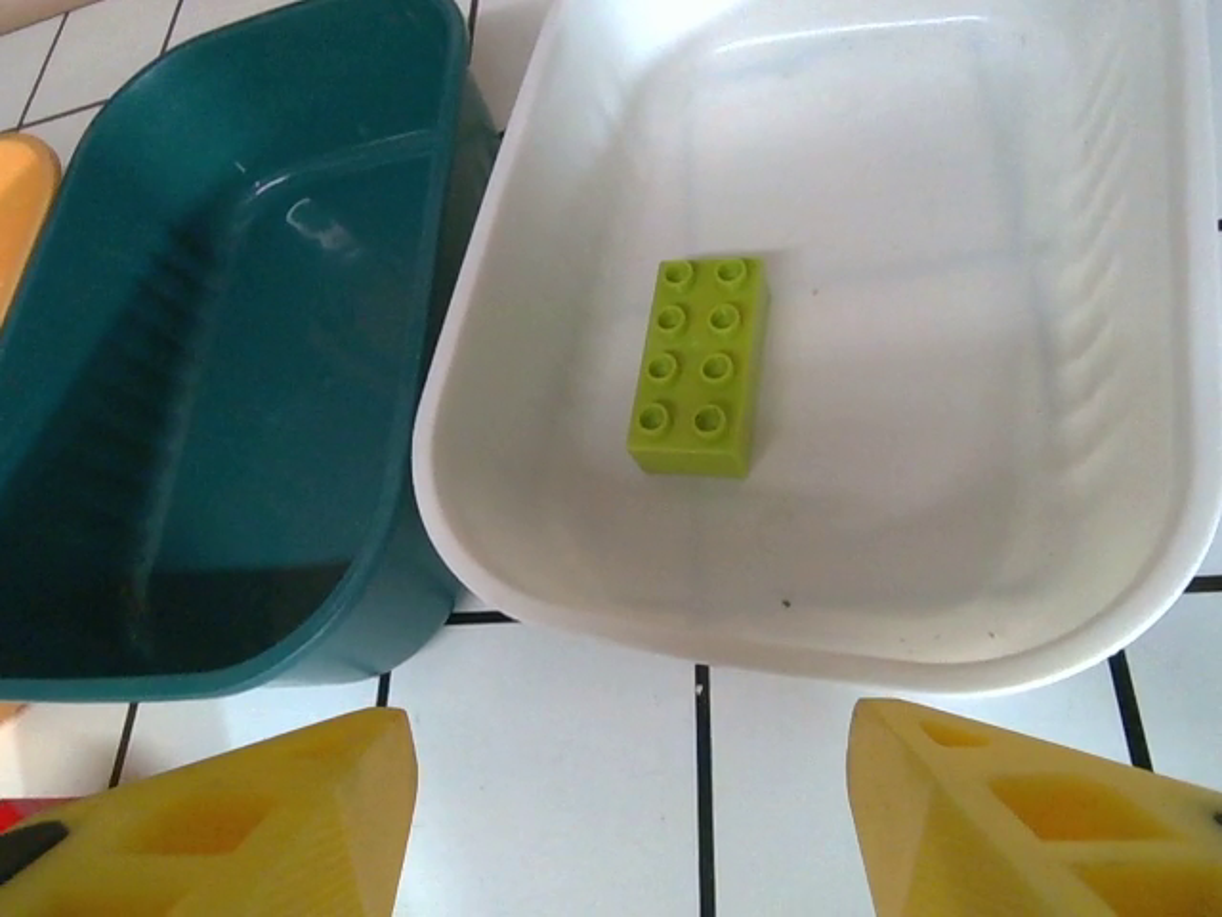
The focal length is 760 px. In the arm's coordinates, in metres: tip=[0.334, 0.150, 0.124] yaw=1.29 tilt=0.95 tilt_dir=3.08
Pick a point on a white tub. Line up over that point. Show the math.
White tub: pixel (917, 193)
Going straight down, the gripper lands at: (761, 789)
Offset right in the picture: about 0.068 m
Offset up in the picture: about 0.171 m
Picture right, in the arm's axes = (cos(yaw), sin(yaw)) = (cos(1.29), sin(1.29)) = (0.277, 0.961)
Picture up, in the arm's axes = (-sin(yaw), cos(yaw)) = (-0.961, 0.277)
Move = offset right * picture right + offset up * picture up = 0.068 * (0.277, 0.961) + 0.171 * (-0.961, 0.277) = (-0.145, 0.113) m
Target = tip + move = (0.334, 0.150) + (-0.145, 0.113) = (0.189, 0.263) m
Distance to move = sqrt((-0.145)^2 + 0.113^2) = 0.184 m
Lined up already (within 0.02 m)? 0.184 >= 0.02, so no
